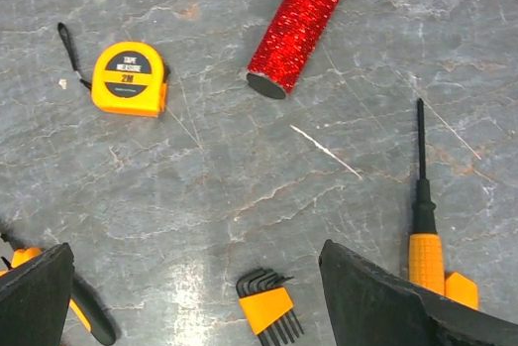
Looking through the camera, the yellow tape measure is about 34.4 cm away.
Looking through the camera, the red glittery cylinder is about 32.1 cm away.
The off-center distance of the red glittery cylinder from the gripper centerline is 7.5 cm right.
The left-right offset of the yellow tape measure with respect to the end effector is 5.8 cm left.
